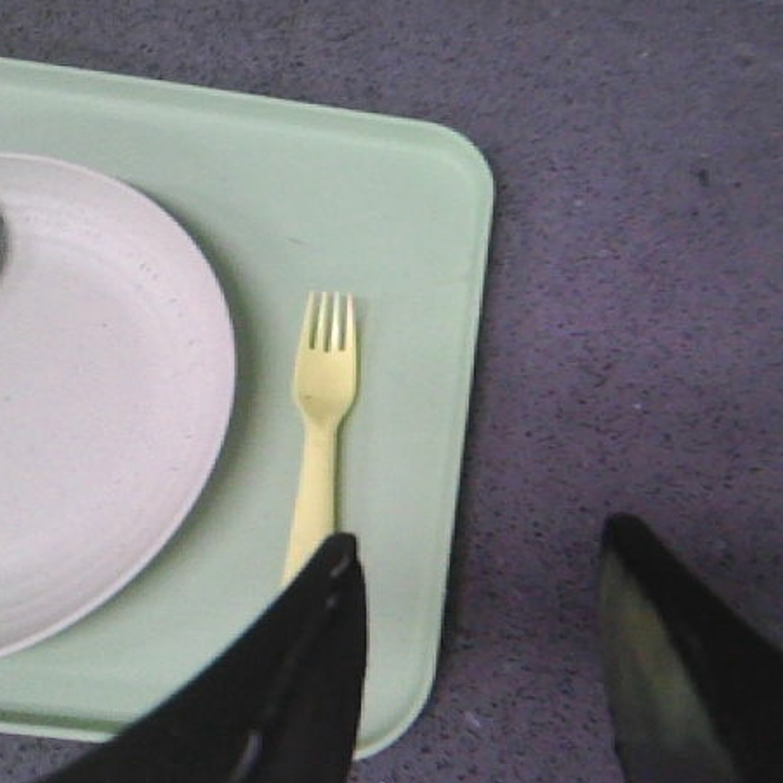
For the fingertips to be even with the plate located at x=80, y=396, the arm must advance 0.22 metres.
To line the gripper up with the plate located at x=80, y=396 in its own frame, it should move 0.16 metres left and 0.06 metres down.
